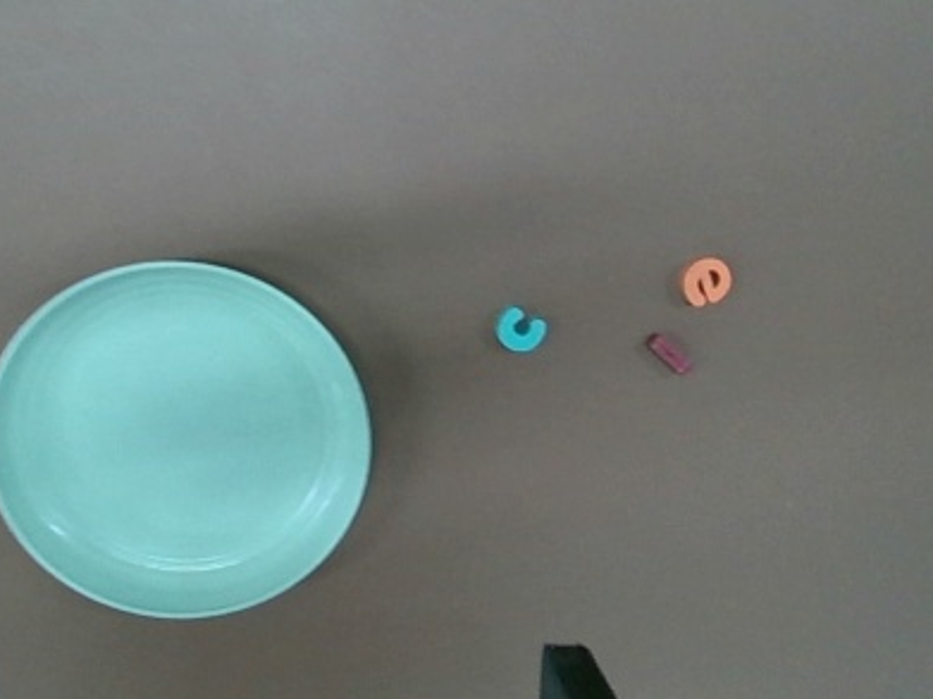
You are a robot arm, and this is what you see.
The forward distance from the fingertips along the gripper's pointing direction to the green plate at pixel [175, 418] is 32.9 cm.
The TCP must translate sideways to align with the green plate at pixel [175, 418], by 7.2 cm to the left.
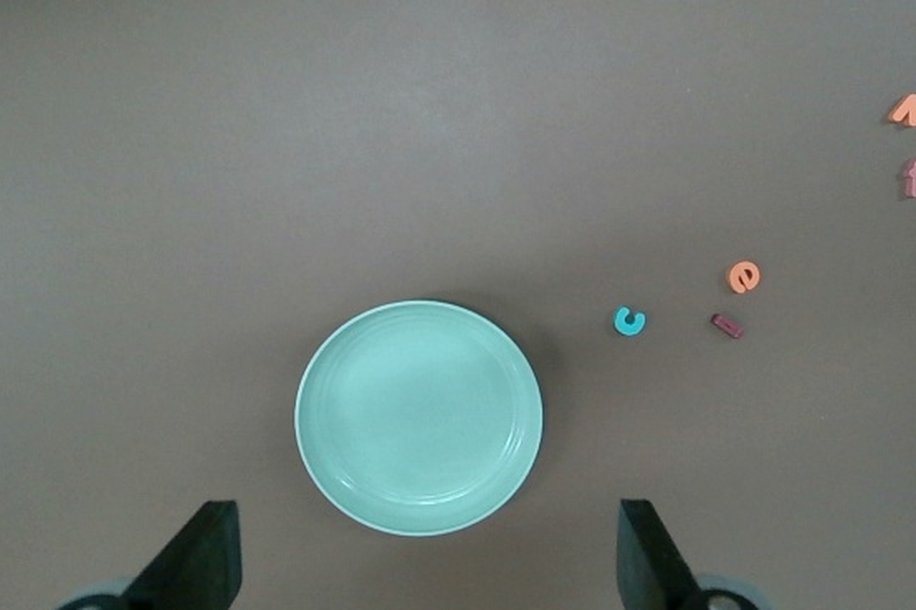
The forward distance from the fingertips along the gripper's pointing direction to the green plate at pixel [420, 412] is 36.1 cm.
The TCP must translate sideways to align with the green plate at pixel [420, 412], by 3.2 cm to the left.
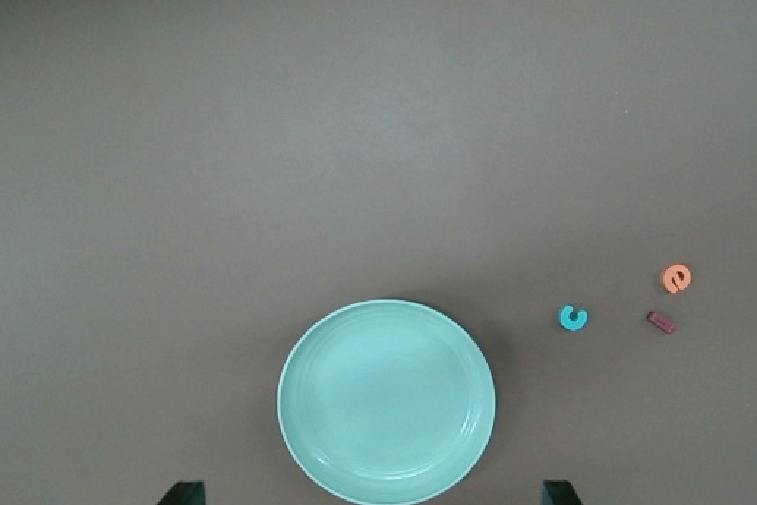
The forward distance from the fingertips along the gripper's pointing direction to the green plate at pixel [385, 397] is 36.3 cm.
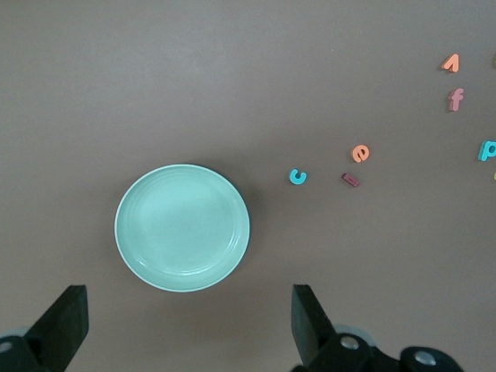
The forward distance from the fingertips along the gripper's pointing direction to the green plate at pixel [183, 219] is 35.9 cm.
